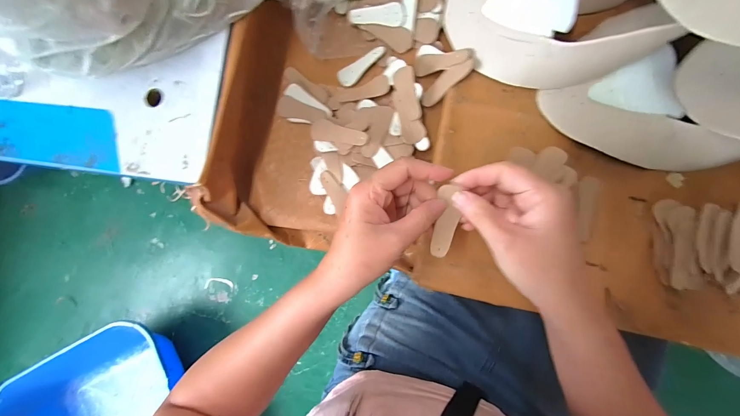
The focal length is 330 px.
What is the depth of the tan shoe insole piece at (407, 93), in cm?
34.7
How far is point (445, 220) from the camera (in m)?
0.264
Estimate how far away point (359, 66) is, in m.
0.368
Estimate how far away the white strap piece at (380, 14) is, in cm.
35.8
